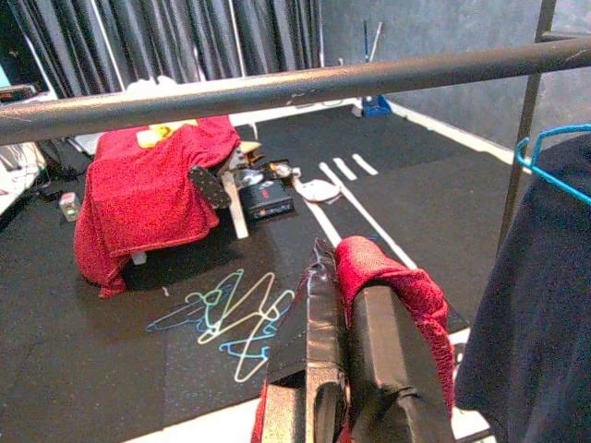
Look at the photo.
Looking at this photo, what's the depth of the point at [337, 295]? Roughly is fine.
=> 3 in.
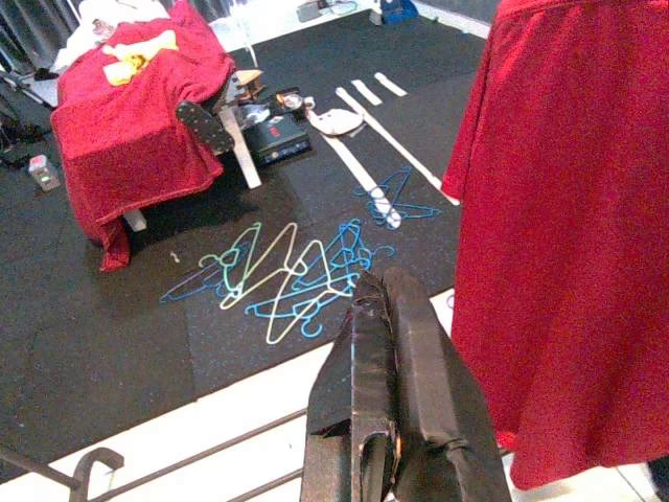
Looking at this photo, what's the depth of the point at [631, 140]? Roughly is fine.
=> 14 in.
